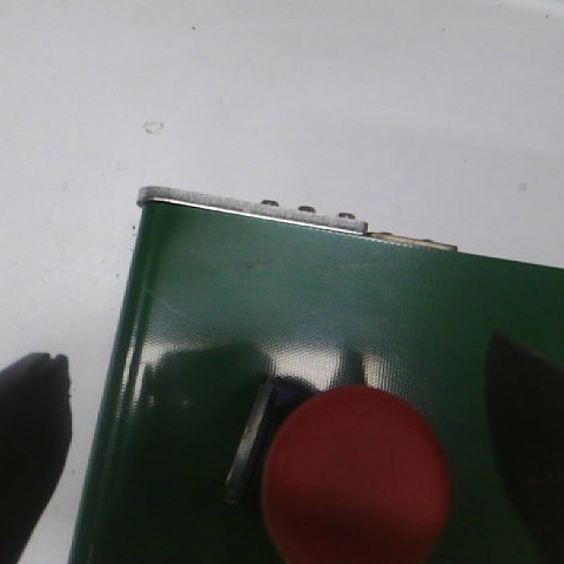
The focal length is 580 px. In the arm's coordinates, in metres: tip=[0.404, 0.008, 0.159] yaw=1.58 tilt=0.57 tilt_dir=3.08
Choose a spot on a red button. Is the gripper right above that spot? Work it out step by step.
Red button: pixel (355, 492)
Spot straight below the gripper: (271, 420)
Offset right in the picture ≈ 0.016 m
Offset up in the picture ≈ -0.013 m
Picture right, in the arm's axes = (cos(yaw), sin(yaw)) = (cos(1.58), sin(1.58)) = (-0.009, 1.000)
Picture up, in the arm's axes = (-sin(yaw), cos(yaw)) = (-1.000, -0.009)
Move = offset right · picture right + offset up · picture up = 0.016 · (-0.009, 1.000) + (-0.013) · (-1.000, -0.009) = (0.013, 0.016) m
New position = tip + move = (0.404, 0.008) + (0.013, 0.016) = (0.417, 0.024) m
Length of the move = √(0.013² + 0.016²) = 0.021 m
Lined up (within 0.02 m)? 0.021 ≥ 0.02, so no
